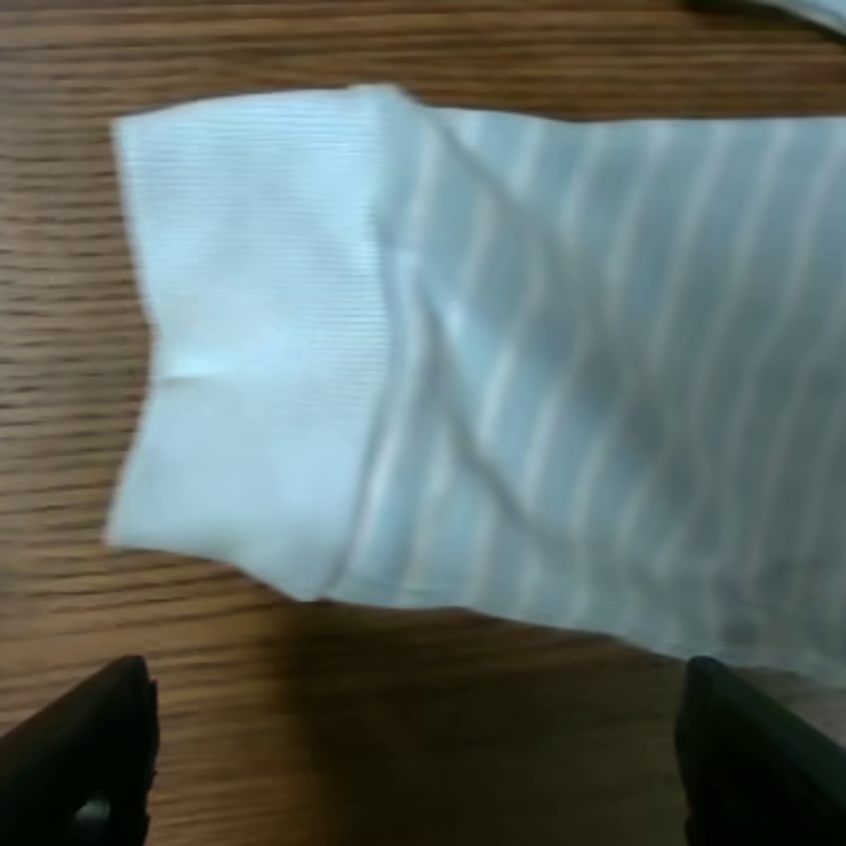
Question: is the ribbed hem too wide for a gripper opening of 0.022 m?
(A) No
(B) Yes
Answer: (B)

Question: Which horizontal direction must the ribbed hem itself travel to be centred in the picture?
(A) right
(B) left
Answer: (A)

Question: Which is it in the photo: is the ribbed hem to the left or to the right of the garment at (692, 386)?
(A) right
(B) left
Answer: (B)

Question: Judging by the image, which way, down or up, should the garment at (692, 386) go to reach the ribbed hem?
(A) up
(B) down
Answer: (A)

